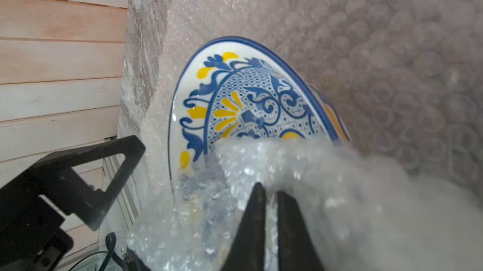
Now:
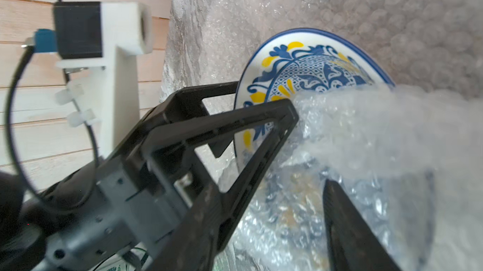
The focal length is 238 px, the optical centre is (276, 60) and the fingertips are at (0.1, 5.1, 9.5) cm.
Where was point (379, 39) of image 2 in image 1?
[338, 48]
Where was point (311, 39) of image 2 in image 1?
[244, 51]
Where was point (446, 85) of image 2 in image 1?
[408, 113]
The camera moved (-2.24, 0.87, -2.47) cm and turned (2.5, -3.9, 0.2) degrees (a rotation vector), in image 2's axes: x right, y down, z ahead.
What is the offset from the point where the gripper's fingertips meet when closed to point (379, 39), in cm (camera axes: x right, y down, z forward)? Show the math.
Match in image 1: (338, 48)
Lens distortion: small
With the camera's turn undone = (338, 48) rotated by (-2.5, 3.9, -0.2) degrees = (356, 58)
Parallax in x = 356 - 379 = -23 px
Pixels from centre = 356 - 276 = 80 px
Depth = (focal length * move right - pixels from centre * move ahead) / parallax = (238 * (-2.24) - 80 * (-2.47)) / (-23) = (-533.12 - (-197.6)) / (-23) = -335.52 / (-23) = 14.6 cm
Right of the camera = (x - centre x) * depth / focal length = (379 - 276) * 14.6 / 238 = 6.3 cm
Down from the camera = (y - centre y) * depth / focal length = (39 - 60) * 14.6 / 238 = -1.3 cm
Offset = (right, down, depth) - fingertips = (6.3, -1.3, 14.6) - (0.1, 5.1, 9.5) = (6.2, -6.4, 5.1) cm
Between the fingers? no
